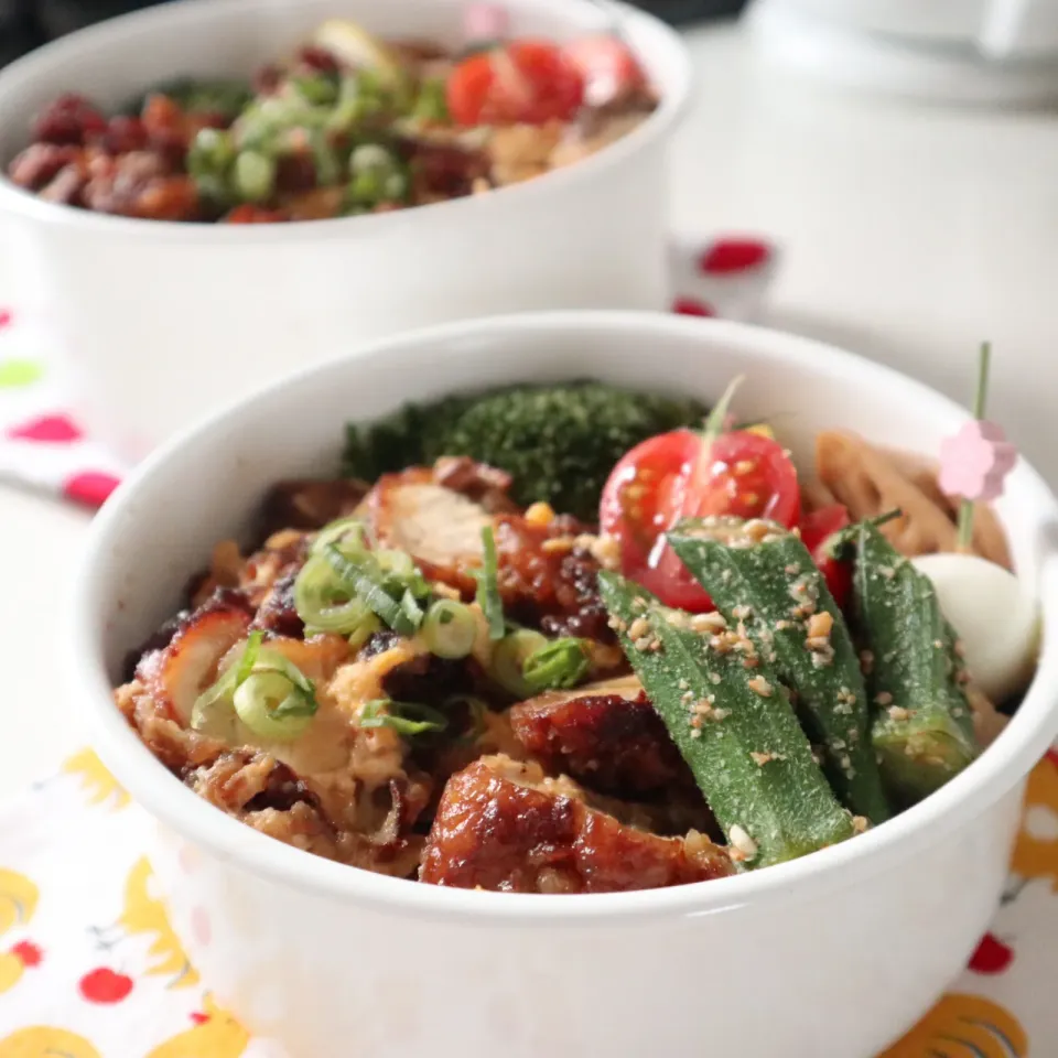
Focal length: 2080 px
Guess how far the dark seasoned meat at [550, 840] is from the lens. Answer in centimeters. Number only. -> 24.8
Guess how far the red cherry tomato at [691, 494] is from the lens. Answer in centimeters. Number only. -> 30.2
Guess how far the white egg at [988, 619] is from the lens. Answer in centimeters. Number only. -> 27.7
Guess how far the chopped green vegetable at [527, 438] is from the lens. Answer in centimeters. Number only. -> 32.3
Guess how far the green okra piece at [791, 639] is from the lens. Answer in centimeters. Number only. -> 26.7
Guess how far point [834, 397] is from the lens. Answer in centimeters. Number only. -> 32.0
